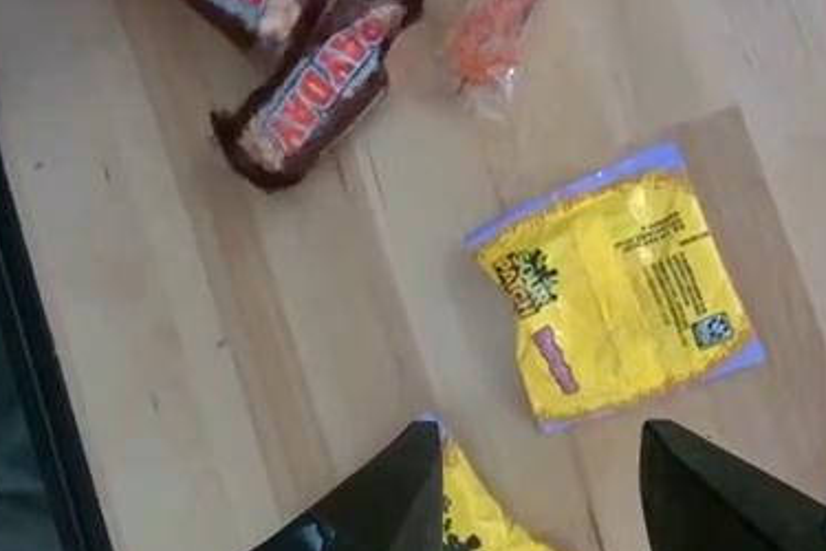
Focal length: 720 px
### What width must the gripper clear to close on the yellow candy packet at <600, 256> (mm)? No need to be exact.
72mm

### What's the range from the camera to the yellow candy packet at <600, 256> (mm)? No need to be exact.
242mm

